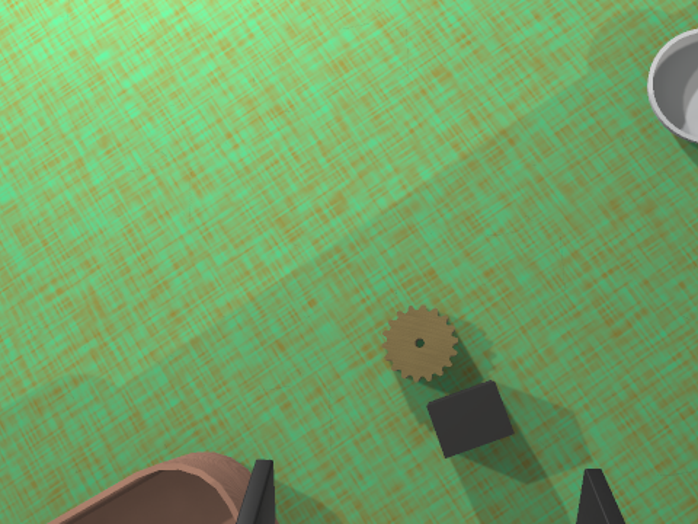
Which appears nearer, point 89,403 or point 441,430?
point 441,430

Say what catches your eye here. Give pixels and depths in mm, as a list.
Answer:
- gear [407, 342]: 425 mm
- block [470, 418]: 390 mm

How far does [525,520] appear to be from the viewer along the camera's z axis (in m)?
0.418

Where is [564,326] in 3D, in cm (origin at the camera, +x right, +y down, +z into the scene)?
(14.4, 4.3, 43.3)

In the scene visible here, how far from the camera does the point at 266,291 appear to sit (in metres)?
0.468

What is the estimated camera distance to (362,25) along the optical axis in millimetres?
488

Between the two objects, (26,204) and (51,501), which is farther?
(26,204)

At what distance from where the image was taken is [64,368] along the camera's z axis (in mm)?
481

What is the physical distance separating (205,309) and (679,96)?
1.179 ft

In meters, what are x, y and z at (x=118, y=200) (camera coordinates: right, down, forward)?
(-0.167, -0.045, 0.495)

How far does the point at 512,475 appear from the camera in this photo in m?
0.424

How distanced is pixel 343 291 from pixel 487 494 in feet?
0.536

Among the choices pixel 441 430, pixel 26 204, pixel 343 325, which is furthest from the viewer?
pixel 26 204

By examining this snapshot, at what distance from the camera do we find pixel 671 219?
1.421 ft

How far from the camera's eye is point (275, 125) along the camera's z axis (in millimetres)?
486

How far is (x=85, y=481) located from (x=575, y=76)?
44.0 centimetres

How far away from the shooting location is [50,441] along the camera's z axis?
18.67 inches

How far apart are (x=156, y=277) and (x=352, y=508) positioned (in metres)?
0.210
